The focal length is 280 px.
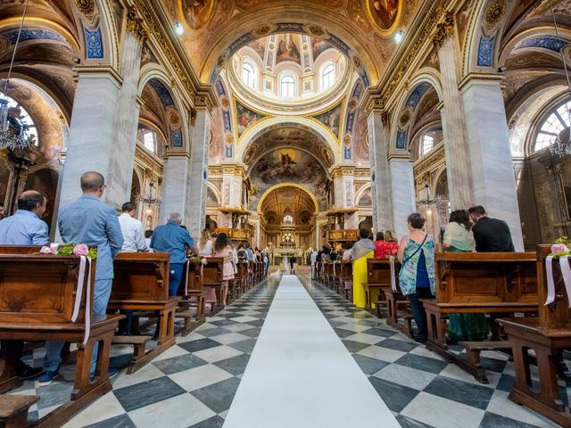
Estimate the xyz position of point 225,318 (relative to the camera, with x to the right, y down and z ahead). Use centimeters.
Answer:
(-96, 166, 443)

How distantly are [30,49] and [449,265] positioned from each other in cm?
1324

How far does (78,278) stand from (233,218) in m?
17.8

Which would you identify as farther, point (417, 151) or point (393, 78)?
point (417, 151)

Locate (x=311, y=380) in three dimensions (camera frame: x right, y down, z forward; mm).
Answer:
(195, 1230, 2061)

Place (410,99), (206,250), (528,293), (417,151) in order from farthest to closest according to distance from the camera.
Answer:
(417,151), (410,99), (206,250), (528,293)

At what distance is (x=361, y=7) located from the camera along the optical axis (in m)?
9.51

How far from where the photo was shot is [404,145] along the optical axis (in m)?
9.66

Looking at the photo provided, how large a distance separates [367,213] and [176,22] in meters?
16.0

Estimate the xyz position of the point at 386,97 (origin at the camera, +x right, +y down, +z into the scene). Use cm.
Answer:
(363, -418, 1000)

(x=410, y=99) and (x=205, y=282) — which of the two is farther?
(x=410, y=99)

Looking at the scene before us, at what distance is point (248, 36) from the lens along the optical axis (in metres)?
10.9

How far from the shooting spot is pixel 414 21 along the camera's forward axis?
7.41 metres

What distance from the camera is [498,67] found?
5777 mm

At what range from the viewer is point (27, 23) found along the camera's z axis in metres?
7.58

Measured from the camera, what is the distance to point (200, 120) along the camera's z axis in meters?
10.2

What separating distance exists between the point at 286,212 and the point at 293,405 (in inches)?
1426

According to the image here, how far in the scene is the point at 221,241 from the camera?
5.93 metres

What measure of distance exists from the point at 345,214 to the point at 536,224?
1000 cm

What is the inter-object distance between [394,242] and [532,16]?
693 centimetres

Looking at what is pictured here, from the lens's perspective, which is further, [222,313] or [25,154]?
[25,154]

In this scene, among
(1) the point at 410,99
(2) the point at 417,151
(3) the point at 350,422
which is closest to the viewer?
(3) the point at 350,422

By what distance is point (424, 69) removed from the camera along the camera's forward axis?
7.45 meters
